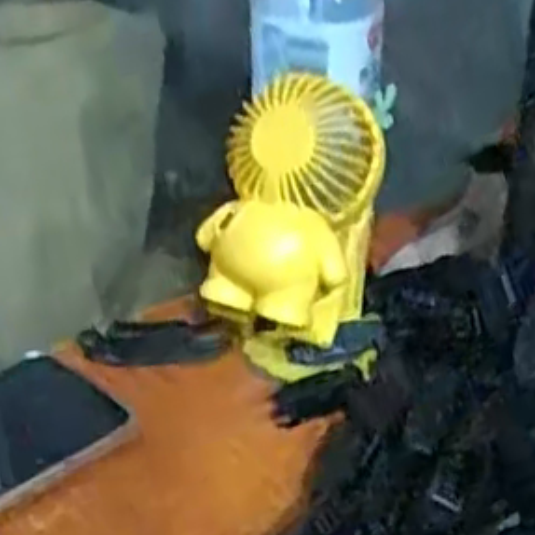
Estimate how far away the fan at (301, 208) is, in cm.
50.4
